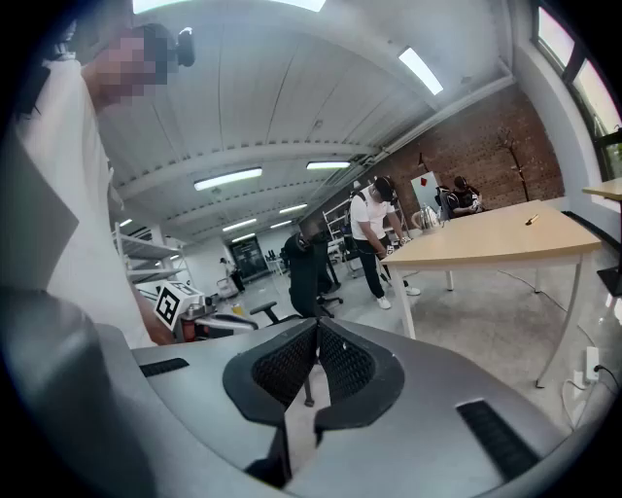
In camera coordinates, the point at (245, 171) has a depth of 207 cm.
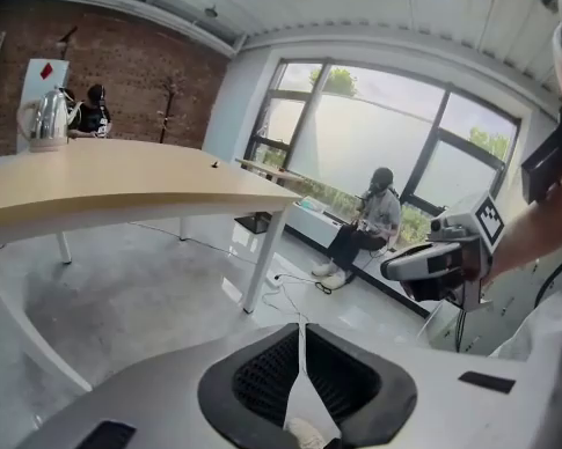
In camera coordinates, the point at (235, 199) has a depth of 46 cm.
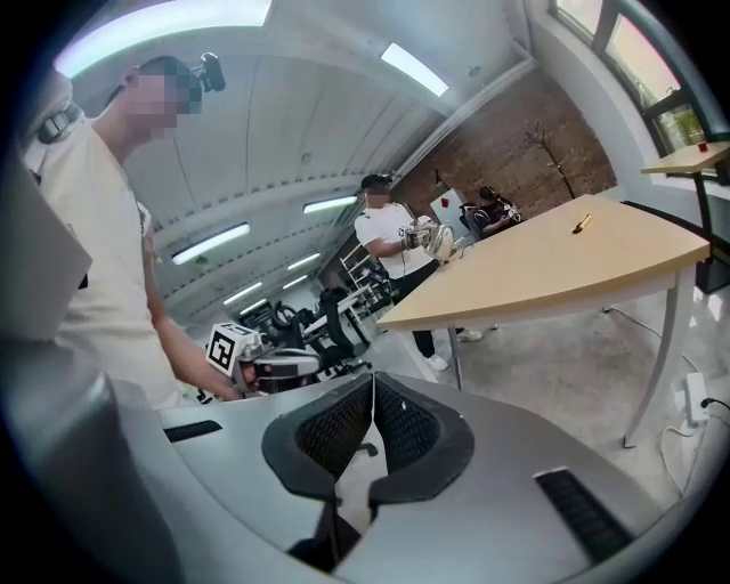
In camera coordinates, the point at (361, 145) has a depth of 218 cm.
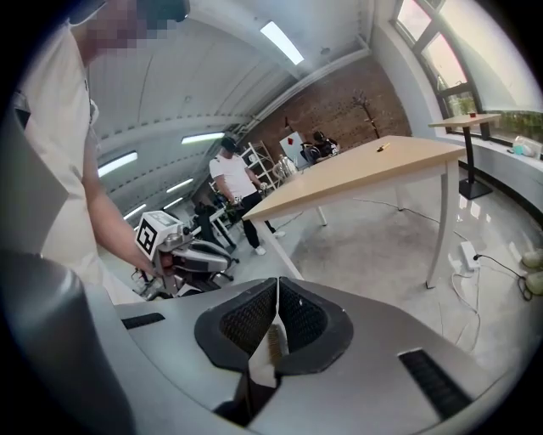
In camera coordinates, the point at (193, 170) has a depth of 424 cm.
